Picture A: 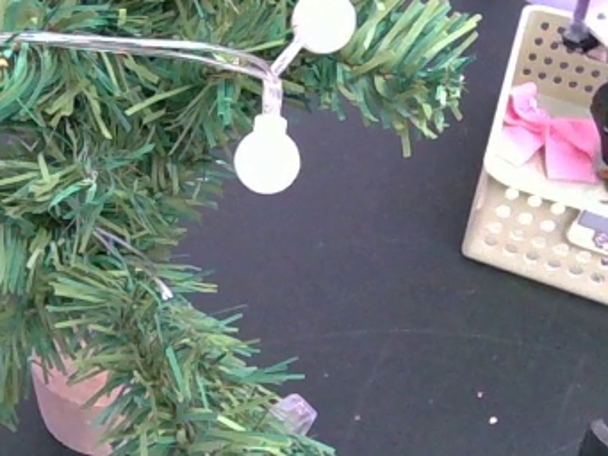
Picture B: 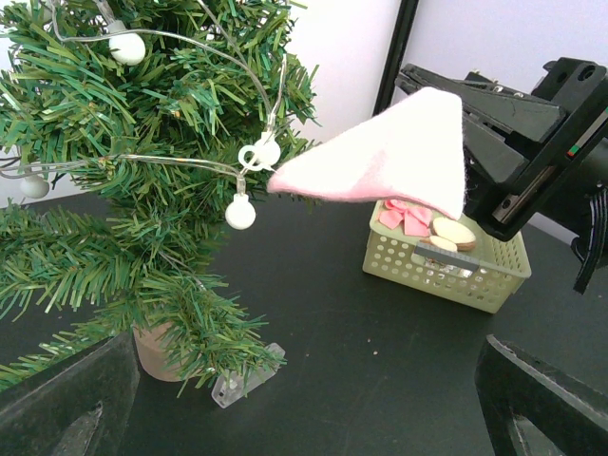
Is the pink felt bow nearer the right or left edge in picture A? Right
